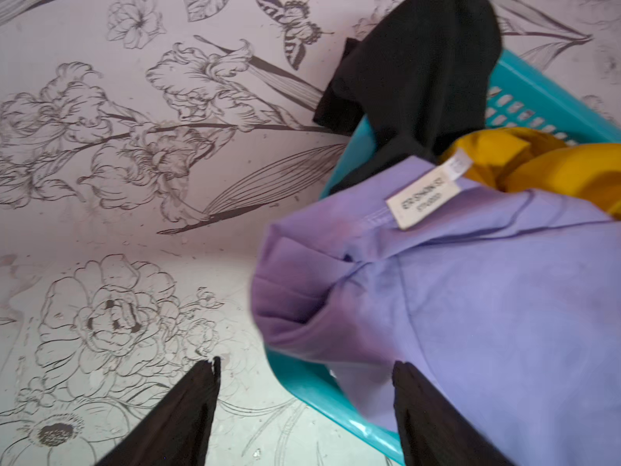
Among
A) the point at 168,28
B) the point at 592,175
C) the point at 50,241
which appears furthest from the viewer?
the point at 168,28

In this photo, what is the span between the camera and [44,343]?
204 millimetres

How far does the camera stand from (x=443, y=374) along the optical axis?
0.402ft

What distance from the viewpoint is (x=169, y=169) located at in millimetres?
241

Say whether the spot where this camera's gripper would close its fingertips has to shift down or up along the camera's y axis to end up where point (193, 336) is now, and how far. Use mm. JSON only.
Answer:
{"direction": "down", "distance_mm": 34}

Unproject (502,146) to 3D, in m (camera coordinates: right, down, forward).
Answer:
(0.130, -0.055, 0.179)

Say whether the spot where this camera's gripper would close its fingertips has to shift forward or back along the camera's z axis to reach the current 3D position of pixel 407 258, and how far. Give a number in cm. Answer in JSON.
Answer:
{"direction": "forward", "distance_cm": 2.6}

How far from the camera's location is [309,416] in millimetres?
229

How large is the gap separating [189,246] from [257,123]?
130mm

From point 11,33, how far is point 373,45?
0.332 meters

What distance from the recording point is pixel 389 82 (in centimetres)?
16.6

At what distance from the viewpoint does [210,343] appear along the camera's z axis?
0.224 m

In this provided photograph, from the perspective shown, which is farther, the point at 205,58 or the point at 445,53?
the point at 205,58

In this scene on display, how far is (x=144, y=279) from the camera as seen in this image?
0.732ft

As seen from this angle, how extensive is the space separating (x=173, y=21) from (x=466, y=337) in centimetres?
35.7

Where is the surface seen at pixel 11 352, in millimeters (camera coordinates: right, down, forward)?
(-232, 87, 200)

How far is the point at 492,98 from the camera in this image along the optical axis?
19.8 centimetres

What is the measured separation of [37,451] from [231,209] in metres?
0.222

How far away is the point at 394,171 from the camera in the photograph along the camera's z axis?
0.434ft

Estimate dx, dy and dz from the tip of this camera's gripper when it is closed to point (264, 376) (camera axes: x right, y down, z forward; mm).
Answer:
(-39, 67, 131)

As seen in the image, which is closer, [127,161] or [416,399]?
[416,399]

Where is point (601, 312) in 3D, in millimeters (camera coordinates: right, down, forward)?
(139, 36, 128)

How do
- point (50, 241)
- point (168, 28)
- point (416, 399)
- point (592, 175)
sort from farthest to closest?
1. point (168, 28)
2. point (50, 241)
3. point (592, 175)
4. point (416, 399)

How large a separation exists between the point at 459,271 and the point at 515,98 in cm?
15.1

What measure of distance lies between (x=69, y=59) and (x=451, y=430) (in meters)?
0.374

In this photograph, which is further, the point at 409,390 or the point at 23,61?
the point at 23,61

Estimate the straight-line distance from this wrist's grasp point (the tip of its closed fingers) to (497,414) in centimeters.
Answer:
10.0
